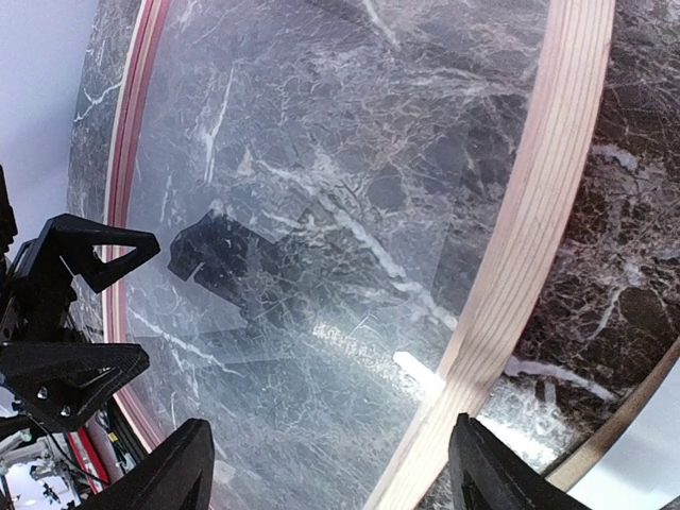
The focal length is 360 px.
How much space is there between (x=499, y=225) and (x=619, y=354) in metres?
0.06

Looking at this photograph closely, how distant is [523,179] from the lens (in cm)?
8.6

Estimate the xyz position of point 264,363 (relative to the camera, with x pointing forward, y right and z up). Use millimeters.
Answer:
(187, -36, -58)

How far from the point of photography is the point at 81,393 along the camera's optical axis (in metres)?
0.16

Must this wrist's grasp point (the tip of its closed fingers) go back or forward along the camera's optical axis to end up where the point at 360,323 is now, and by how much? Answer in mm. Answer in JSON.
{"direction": "forward", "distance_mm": 52}

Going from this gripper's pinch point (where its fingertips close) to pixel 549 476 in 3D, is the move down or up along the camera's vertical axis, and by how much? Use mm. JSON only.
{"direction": "down", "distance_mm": 25}

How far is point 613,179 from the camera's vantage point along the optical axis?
8.2 cm

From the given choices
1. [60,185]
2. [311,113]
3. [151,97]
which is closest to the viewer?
[311,113]

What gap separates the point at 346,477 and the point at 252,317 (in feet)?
0.32

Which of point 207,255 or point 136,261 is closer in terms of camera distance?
point 207,255

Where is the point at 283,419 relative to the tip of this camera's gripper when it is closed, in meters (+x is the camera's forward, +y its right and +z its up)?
(0.089, -0.026, -0.036)

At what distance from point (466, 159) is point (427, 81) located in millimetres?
33

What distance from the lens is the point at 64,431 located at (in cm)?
15.4

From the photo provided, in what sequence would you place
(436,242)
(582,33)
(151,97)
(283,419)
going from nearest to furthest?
1. (582,33)
2. (436,242)
3. (283,419)
4. (151,97)

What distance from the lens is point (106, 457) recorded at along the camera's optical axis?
0.56m

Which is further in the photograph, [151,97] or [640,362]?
[151,97]

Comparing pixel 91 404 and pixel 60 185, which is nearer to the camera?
pixel 91 404

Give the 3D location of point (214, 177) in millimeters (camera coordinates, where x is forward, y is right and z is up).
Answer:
(202, -68, 45)

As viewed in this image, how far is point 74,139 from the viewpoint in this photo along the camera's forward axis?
1.518ft

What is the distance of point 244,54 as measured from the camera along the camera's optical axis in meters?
0.18

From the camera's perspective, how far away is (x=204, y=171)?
0.682 ft

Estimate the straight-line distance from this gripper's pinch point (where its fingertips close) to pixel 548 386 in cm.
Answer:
7.1

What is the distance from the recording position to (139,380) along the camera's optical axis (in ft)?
1.08

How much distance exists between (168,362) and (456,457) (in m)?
0.25

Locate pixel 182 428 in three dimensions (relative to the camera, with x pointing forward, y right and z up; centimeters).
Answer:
(8.4, -3.9, -4.6)

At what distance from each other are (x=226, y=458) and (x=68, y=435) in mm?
1158

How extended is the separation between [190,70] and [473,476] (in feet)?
0.86
